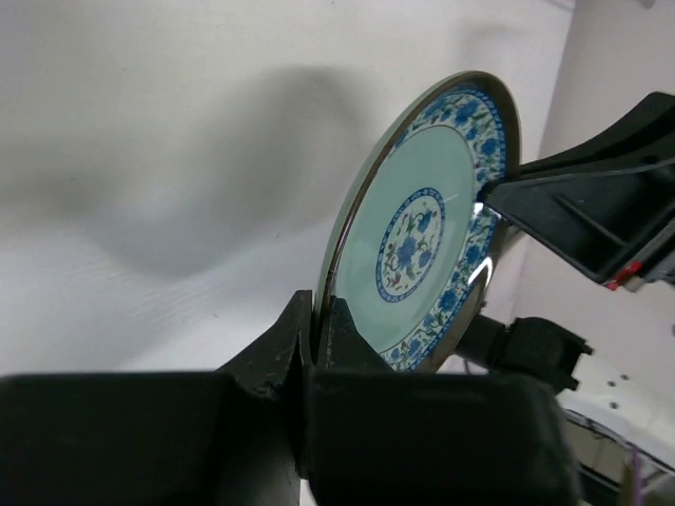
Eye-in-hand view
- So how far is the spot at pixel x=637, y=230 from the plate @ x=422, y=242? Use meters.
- About 0.120 meters, straight-line.
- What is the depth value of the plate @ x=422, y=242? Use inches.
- Approximately 7.7 inches.
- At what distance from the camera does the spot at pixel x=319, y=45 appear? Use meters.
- It's 0.231 meters away.
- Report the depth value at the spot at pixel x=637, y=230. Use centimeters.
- 21.5 centimeters or so.
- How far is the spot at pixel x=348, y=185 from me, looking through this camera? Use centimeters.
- I'd estimate 29.2 centimeters.
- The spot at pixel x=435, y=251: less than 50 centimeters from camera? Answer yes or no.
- Yes.
